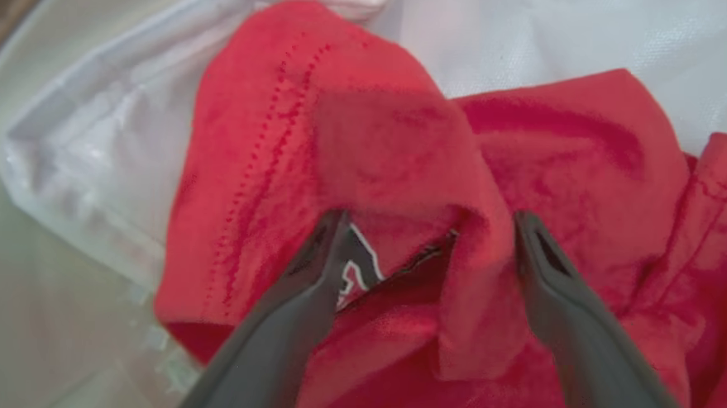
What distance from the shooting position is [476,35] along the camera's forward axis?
15.8 cm

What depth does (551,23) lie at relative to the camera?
0.540 ft

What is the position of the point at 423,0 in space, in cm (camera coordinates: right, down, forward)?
(2.2, -7.4, 14.6)

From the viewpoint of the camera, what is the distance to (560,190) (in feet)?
0.37

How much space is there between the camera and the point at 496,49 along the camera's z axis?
0.538 ft

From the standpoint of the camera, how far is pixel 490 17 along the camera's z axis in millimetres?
163

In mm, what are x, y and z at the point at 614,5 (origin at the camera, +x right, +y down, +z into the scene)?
(108, -87, 162)

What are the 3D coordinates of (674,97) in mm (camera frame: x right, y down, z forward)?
(133, -47, 156)

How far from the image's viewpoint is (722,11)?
153 mm

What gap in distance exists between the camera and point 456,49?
0.15 meters

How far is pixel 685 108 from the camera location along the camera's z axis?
0.506 feet

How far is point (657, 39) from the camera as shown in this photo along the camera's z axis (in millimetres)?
159
